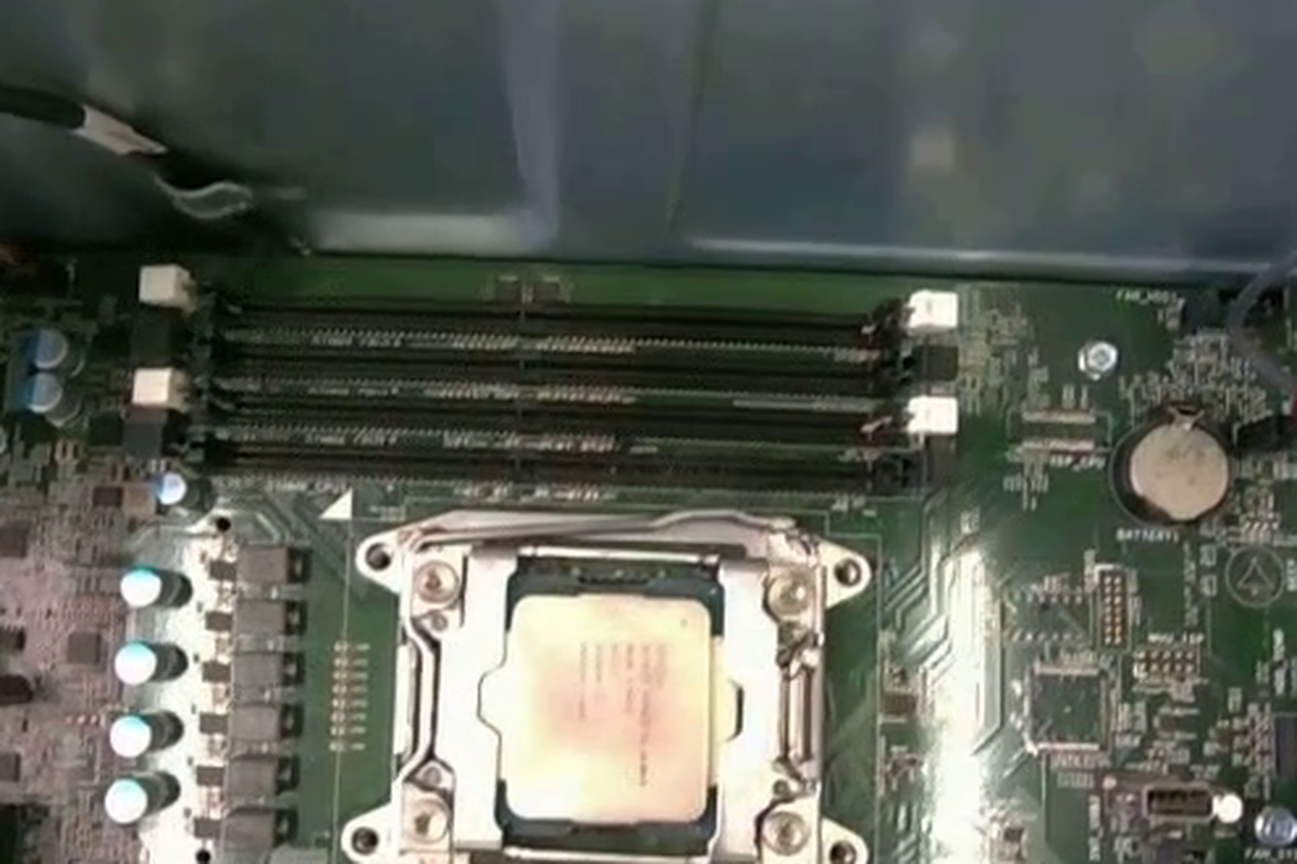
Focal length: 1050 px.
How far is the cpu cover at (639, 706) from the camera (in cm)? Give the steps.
Actual size ≈ 8.2 cm
Edge pixels: (400, 702), (822, 710)
Size in pixels = √((822 − 400)² + (710 − 702)²) = 422 px
Distance from the camera = focal length × actual size / size in pixels = 1050 × 8.2 / 422 = 20.4 cm
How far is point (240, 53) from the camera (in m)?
0.152
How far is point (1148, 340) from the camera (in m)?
0.216
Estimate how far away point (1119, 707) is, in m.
0.209
